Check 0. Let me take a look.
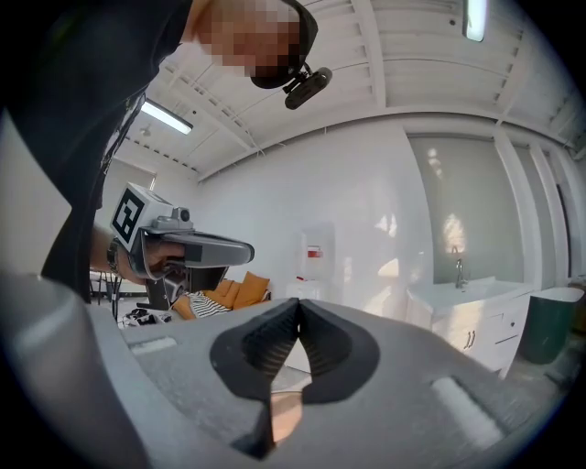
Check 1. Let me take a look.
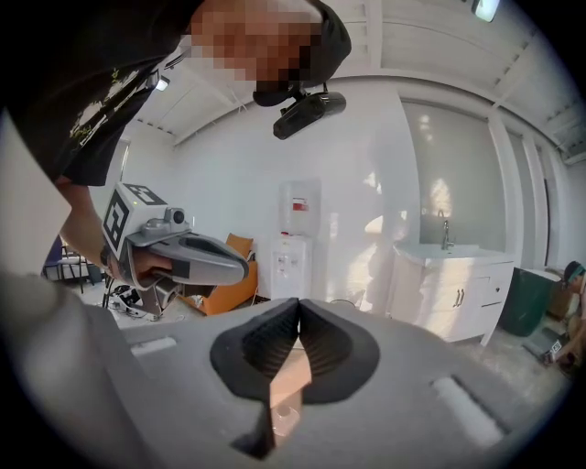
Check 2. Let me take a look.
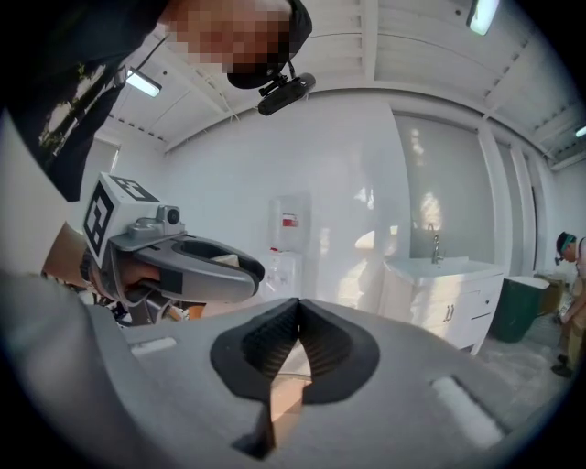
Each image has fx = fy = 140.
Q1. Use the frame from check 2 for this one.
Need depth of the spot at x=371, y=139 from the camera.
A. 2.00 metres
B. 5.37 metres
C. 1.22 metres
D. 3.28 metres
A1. C

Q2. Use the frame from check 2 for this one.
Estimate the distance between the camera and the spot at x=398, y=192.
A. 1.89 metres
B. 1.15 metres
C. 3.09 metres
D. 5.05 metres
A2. B

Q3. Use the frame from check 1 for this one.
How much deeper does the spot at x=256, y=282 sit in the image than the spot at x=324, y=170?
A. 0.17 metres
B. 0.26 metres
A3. B

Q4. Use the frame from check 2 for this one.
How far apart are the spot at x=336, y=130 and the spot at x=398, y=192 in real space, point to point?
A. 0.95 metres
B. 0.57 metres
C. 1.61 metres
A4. A

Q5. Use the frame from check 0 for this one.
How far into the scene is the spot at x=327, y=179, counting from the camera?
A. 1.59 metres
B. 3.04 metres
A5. A

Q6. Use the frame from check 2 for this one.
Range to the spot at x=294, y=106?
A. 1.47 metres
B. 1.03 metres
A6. A

